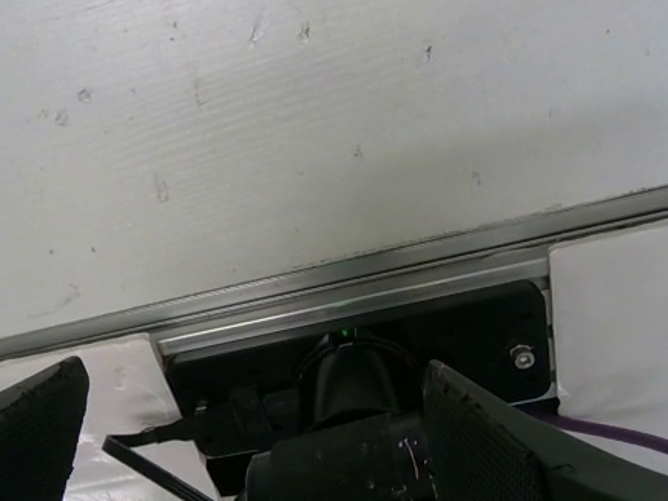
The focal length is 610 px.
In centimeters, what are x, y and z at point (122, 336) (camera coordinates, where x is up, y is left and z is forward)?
(-4.7, 11.6, 31.9)

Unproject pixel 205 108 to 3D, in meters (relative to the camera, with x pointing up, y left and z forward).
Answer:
(0.062, 0.057, 0.268)

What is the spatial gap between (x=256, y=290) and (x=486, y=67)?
148mm

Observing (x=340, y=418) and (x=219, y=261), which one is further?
(x=219, y=261)

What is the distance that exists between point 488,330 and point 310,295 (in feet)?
0.30

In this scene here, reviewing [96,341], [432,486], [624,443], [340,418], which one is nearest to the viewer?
[432,486]

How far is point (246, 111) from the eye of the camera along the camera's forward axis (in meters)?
0.27

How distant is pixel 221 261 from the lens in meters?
0.30

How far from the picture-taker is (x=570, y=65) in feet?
0.88

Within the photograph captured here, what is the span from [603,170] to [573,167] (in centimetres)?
1.4

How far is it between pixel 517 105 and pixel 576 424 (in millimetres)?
185

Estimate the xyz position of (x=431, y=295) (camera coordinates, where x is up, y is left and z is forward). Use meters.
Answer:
(-0.023, -0.049, 0.314)

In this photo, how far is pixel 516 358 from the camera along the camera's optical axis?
32.4cm

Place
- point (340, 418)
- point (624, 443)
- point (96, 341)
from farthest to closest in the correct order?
point (624, 443), point (96, 341), point (340, 418)

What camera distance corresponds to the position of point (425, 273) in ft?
1.02

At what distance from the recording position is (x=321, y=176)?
284 millimetres

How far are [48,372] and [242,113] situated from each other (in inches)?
6.68

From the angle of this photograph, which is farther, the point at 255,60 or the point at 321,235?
the point at 321,235

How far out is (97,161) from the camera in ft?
0.90

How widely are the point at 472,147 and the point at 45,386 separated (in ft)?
0.71

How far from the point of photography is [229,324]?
1.040ft

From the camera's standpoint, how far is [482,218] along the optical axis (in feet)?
0.97

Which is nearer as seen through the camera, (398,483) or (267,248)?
(398,483)
